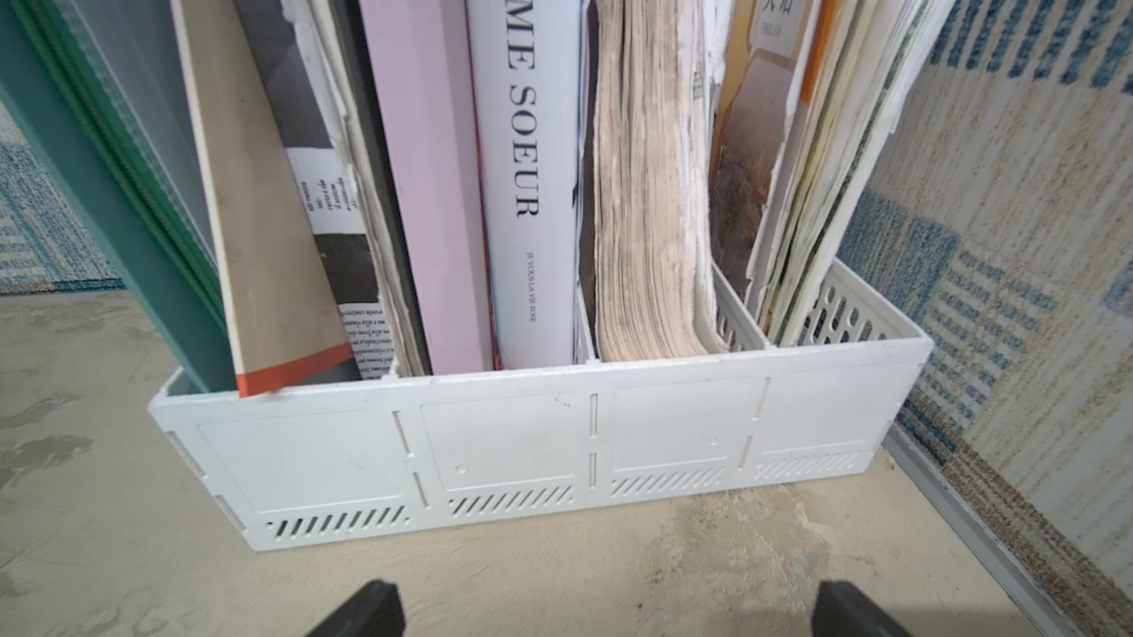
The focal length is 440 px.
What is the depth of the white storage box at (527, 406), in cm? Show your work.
Actual size: about 32.5 cm
Edge pixels: (179, 452), (928, 354)
Size in pixels = sqrt((928 - 179)^2 + (452 - 354)^2) = 755 px
Distance = focal length * actual size / size in pixels = 440 * 32.5 / 755 = 18.9 cm
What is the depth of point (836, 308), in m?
0.270
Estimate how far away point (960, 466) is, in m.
0.305
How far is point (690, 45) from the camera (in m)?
0.193
